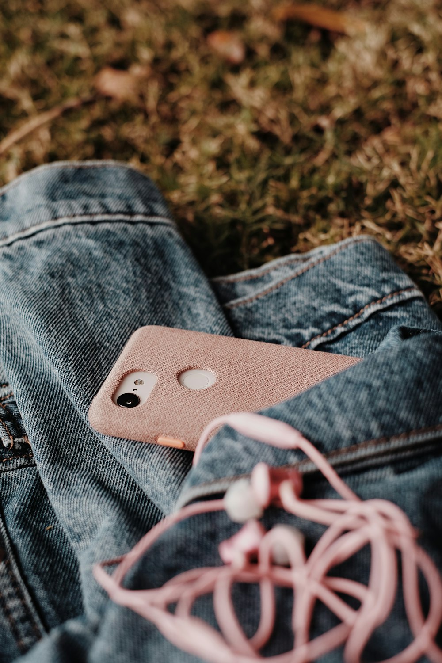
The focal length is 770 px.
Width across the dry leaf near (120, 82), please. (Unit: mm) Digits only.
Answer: 23
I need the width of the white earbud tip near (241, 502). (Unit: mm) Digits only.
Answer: 11
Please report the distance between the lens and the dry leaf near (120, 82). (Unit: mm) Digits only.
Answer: 556
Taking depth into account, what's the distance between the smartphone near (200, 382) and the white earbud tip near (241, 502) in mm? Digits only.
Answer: 72
